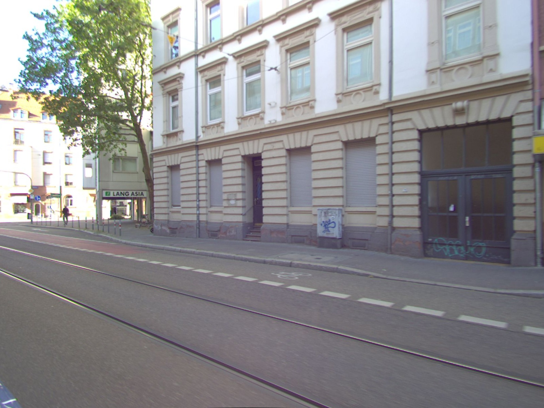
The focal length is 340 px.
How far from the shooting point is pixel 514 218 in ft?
28.8

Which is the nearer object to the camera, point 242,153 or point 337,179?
point 337,179

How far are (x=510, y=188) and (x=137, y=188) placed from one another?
2940cm

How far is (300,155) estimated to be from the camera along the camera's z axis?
41.6 ft

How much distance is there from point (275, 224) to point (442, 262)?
592 cm

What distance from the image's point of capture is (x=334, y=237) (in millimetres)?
11133

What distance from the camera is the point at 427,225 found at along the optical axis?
995 centimetres

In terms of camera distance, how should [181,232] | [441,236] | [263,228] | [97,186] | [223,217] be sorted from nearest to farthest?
1. [441,236]
2. [263,228]
3. [223,217]
4. [181,232]
5. [97,186]

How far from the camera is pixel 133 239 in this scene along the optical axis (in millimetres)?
16498

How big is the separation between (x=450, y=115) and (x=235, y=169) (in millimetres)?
8067

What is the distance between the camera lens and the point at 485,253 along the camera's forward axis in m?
9.15

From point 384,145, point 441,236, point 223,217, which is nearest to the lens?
point 441,236

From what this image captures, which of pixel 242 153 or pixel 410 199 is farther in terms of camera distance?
pixel 242 153

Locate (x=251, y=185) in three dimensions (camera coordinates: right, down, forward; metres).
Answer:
(-0.89, -0.75, 14.46)

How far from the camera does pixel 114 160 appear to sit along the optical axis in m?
27.1

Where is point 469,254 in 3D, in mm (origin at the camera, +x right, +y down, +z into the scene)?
(5211, 1308, 9341)

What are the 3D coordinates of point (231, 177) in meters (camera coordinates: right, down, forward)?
(-1.74, -1.09, 14.49)

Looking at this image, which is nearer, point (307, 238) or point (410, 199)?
point (410, 199)

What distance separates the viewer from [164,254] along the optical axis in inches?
447

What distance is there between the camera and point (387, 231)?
1044 centimetres

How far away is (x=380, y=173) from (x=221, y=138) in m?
6.97

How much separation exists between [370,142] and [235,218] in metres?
6.20

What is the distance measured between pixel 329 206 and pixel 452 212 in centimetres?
363
